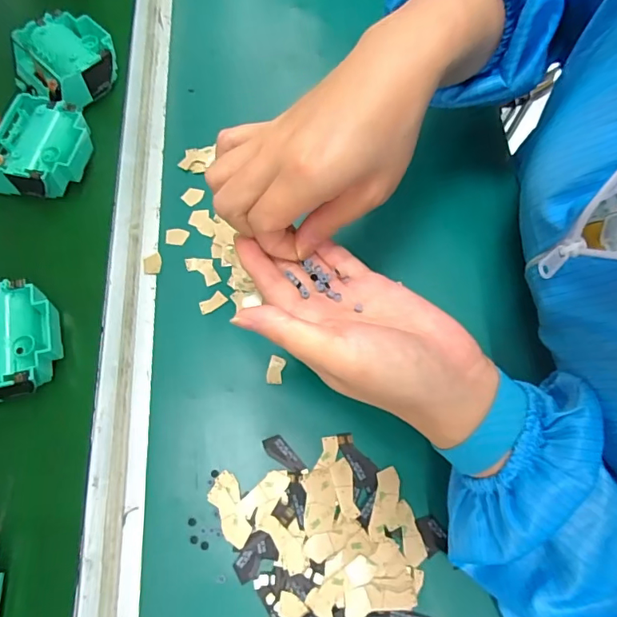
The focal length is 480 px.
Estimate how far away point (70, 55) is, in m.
0.40
